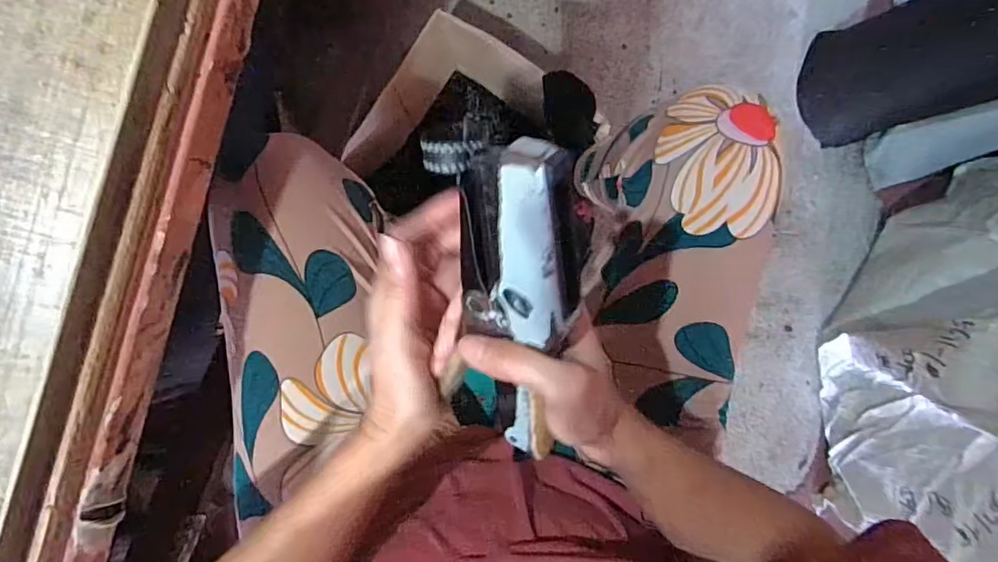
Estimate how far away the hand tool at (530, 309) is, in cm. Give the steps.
Opposite edges: (522, 137), (522, 451)
True size across the line of sight ≈ 15.5 cm
Apparent size = 451 − 137 = 314 px
Focal length ≈ 540 px
Distance from the camera = focal length × true size ÷ apparent size = 540 × 15.5 ÷ 314 = 26.7 cm
